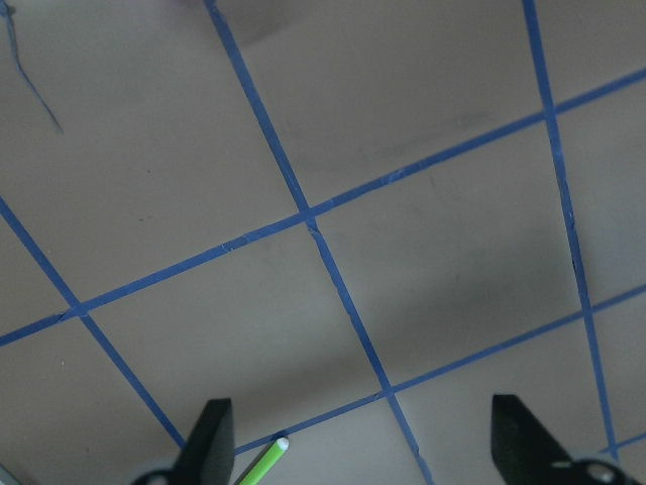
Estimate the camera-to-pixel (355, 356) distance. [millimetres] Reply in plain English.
Pixel (355, 356) appears at a camera distance of 506 mm.

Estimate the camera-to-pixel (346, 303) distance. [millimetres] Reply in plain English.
Pixel (346, 303) appears at a camera distance of 479 mm.

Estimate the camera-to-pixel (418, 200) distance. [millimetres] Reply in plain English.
Pixel (418, 200) appears at a camera distance of 441 mm.

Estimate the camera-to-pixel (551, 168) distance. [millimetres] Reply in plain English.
Pixel (551, 168) appears at a camera distance of 442 mm.

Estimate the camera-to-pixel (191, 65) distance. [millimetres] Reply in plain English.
Pixel (191, 65) appears at a camera distance of 374 mm.

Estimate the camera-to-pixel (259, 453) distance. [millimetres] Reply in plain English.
Pixel (259, 453) appears at a camera distance of 547 mm.

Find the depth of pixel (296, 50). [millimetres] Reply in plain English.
Pixel (296, 50) has a depth from the camera of 378 mm.

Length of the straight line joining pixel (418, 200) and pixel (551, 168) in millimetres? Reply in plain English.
The Euclidean distance from pixel (418, 200) to pixel (551, 168) measures 129 mm.

